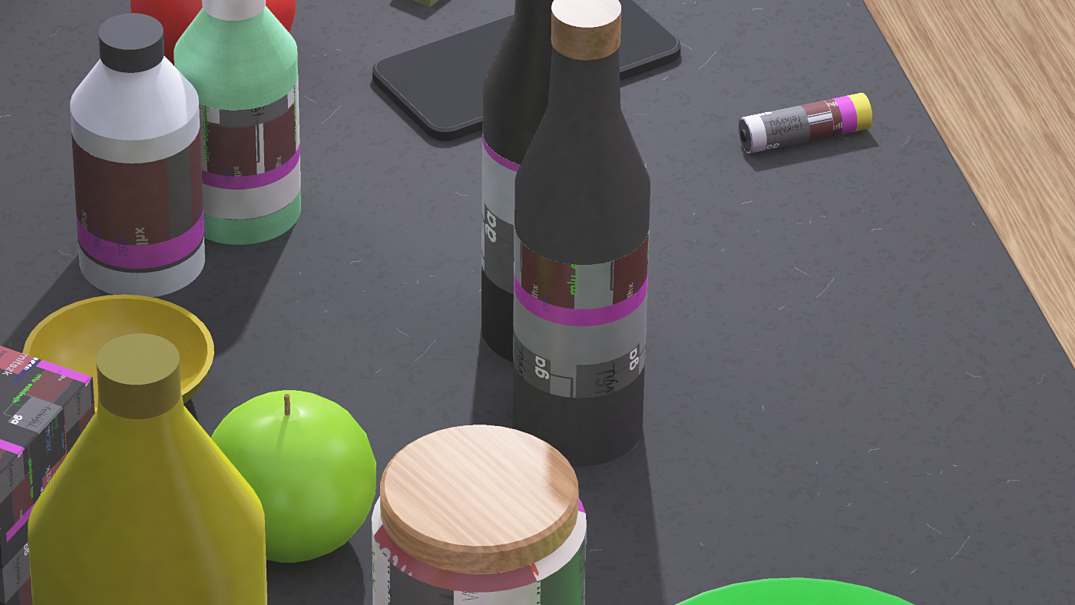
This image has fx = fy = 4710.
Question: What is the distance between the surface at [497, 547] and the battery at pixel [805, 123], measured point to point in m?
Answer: 0.49 m

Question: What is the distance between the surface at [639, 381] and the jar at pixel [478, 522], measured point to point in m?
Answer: 0.23 m

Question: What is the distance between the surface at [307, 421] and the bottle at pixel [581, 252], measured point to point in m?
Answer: 0.14 m

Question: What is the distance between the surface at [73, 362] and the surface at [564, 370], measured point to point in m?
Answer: 0.24 m

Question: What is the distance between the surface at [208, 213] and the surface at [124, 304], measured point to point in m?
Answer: 0.09 m

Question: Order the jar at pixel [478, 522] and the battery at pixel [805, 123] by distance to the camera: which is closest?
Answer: the jar

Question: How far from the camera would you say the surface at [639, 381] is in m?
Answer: 2.14 m

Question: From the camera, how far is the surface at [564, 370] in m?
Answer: 2.11 m

